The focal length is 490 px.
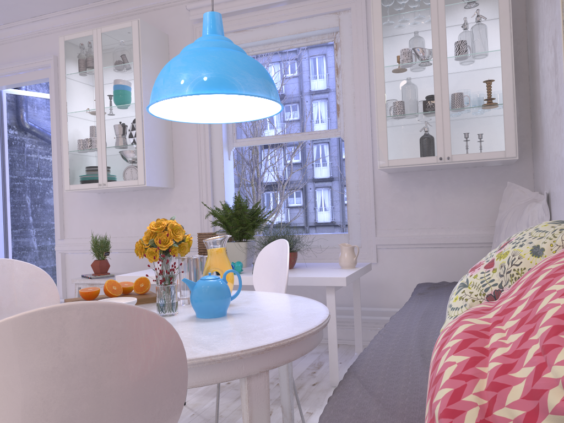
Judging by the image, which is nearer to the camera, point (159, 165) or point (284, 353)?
point (284, 353)

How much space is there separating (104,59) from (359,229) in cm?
244

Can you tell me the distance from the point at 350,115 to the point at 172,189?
1619mm

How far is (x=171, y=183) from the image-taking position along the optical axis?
13.5 feet

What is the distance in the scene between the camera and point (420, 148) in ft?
10.0

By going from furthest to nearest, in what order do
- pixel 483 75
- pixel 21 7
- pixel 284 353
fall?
pixel 21 7 > pixel 483 75 > pixel 284 353

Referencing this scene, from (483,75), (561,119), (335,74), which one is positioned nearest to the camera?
(561,119)

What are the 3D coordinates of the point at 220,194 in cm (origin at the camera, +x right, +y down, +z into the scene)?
(-51, -14, 405)

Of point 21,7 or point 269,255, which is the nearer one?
point 269,255

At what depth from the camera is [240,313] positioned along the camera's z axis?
1693 mm

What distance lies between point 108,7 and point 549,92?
368 centimetres

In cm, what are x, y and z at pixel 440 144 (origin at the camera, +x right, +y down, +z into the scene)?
(98, -41, 302)

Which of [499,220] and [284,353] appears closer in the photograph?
[284,353]

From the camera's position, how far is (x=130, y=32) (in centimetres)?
383

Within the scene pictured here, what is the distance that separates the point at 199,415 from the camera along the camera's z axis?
240cm

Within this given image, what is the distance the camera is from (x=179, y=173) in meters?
4.14

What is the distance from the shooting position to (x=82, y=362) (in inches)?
29.4

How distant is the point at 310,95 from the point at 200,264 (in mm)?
2361

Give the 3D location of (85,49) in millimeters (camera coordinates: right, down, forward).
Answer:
(-1605, -1326, 3994)

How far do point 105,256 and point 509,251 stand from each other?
10.5 ft

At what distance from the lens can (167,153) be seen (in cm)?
409

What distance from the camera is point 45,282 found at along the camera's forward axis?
6.54 ft

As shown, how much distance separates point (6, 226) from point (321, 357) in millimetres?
3788
